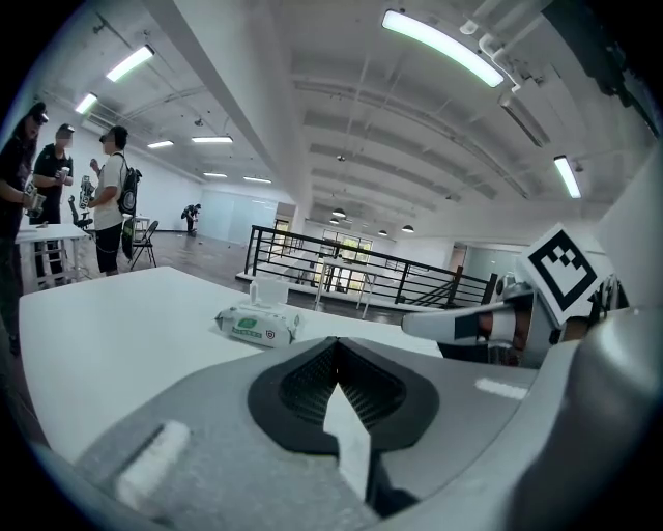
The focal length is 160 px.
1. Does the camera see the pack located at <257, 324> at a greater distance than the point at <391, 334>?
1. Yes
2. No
2.
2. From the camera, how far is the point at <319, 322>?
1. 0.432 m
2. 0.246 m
1.
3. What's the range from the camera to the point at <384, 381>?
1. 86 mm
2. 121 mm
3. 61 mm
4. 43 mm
3.
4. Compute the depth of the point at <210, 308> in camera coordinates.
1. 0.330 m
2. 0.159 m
1.
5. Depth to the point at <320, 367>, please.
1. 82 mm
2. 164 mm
1.
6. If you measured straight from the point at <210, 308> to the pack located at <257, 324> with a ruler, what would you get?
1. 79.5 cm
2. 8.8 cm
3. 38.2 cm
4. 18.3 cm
4.
